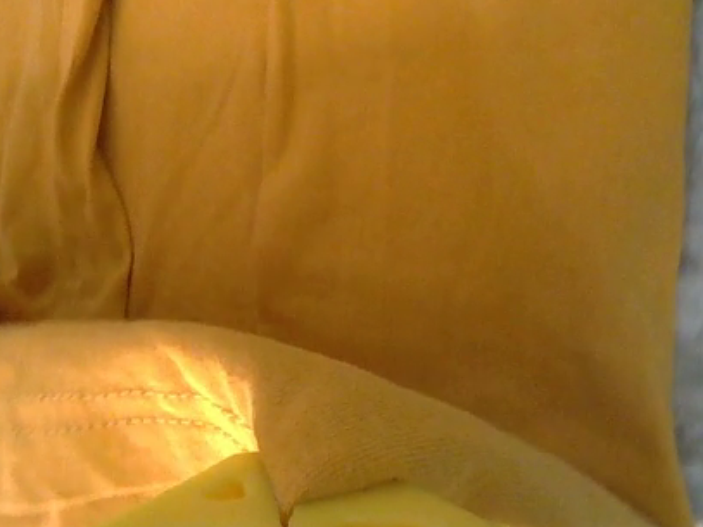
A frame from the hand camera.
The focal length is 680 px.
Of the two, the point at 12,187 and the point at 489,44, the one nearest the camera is the point at 489,44.
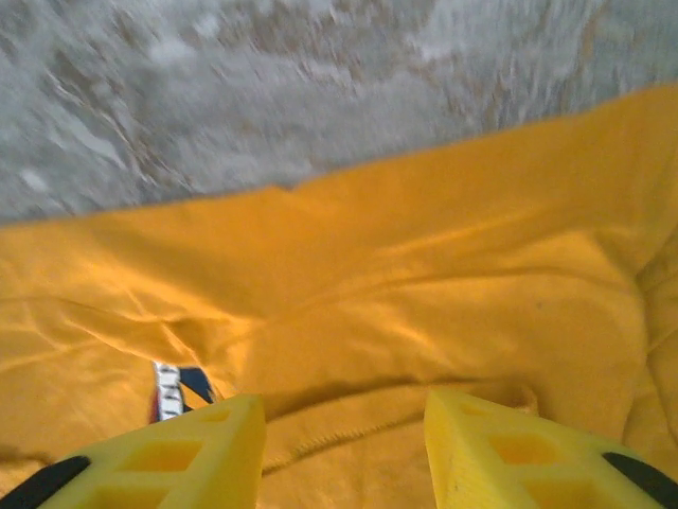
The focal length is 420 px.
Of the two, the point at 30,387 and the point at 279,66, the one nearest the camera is the point at 279,66.
